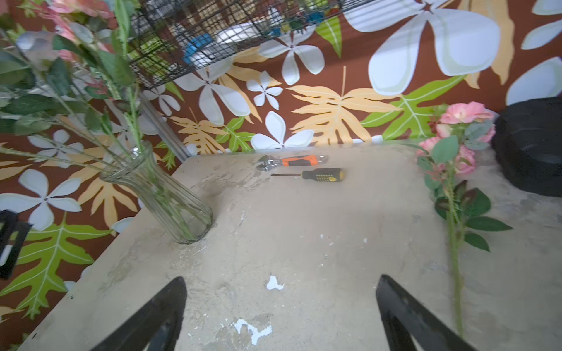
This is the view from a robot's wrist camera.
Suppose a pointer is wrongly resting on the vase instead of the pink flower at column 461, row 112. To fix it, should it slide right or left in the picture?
right
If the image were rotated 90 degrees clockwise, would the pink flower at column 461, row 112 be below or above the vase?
below
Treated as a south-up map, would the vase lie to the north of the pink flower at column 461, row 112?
yes
